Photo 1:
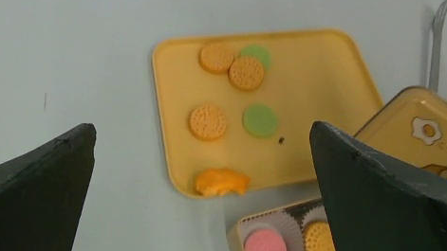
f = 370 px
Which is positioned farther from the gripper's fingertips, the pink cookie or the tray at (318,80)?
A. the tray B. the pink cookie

A. the tray

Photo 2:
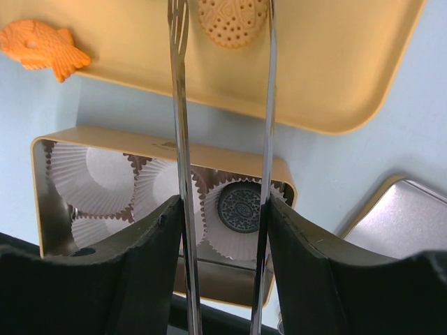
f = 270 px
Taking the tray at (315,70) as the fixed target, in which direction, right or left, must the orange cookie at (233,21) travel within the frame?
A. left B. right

B. right

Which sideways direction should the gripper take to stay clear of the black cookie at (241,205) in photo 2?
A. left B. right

A. left

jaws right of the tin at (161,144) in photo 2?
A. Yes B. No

A. Yes

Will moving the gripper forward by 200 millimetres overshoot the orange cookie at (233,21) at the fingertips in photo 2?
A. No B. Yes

B. Yes

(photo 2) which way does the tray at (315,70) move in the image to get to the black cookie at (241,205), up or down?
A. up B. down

B. down

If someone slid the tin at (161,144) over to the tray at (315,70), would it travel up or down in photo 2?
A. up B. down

A. up

